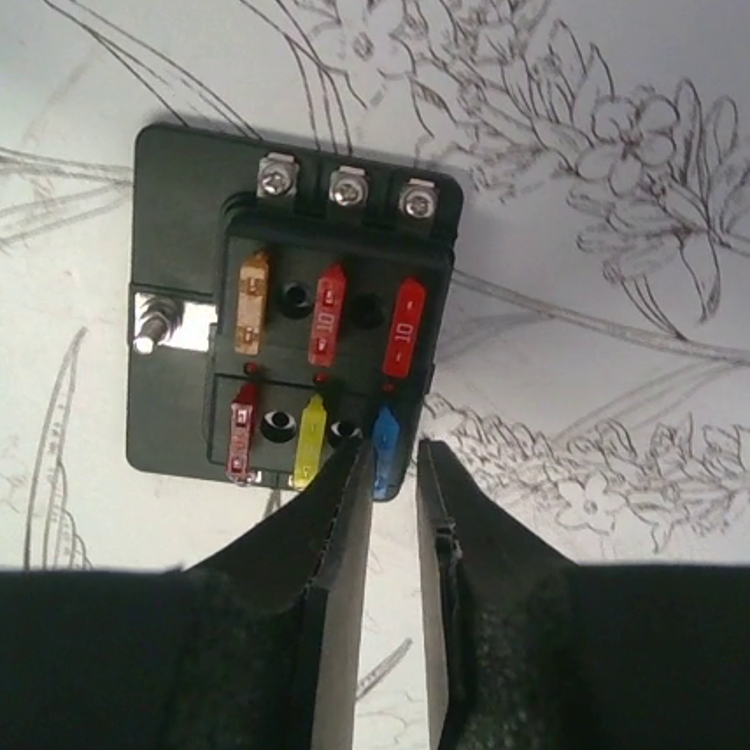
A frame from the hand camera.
**Estimate the fuse box's real width, not how big it looks in the image.**
approx. 7.0 centimeters

**What's the z-distance of the yellow fuse @ (256, 270) from the camera?**
approx. 14.0 centimeters

**What's the range from the camera to the fuse box?**
approx. 14.5 centimeters

**Based on this photo, what's the distance between the fuse box @ (291, 267) and the yellow fuse @ (256, 270)?**
approx. 0.8 centimeters

